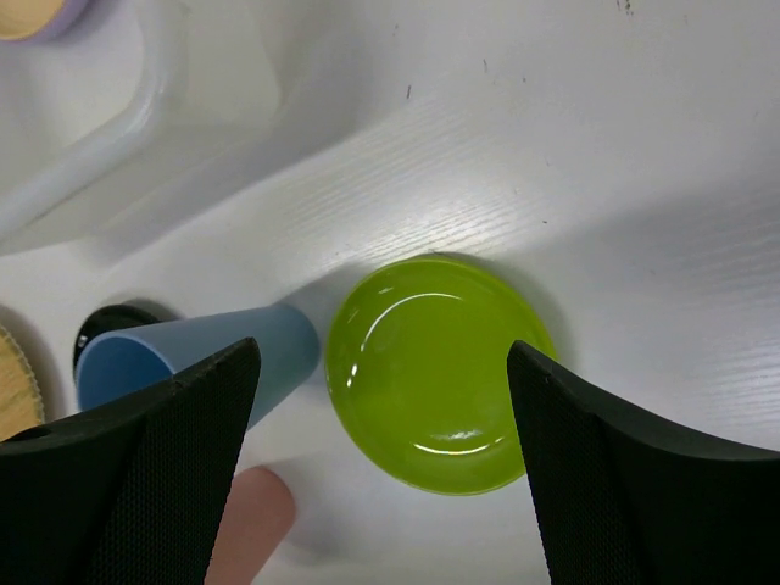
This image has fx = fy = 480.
Question: If the camera panned left, would the blue cup's distance from the centre of the view grow?
(A) no
(B) yes
Answer: A

Question: Should a centred tool travel away from or towards the right side of the frame to grab the blue cup?
(A) away from
(B) towards
Answer: A

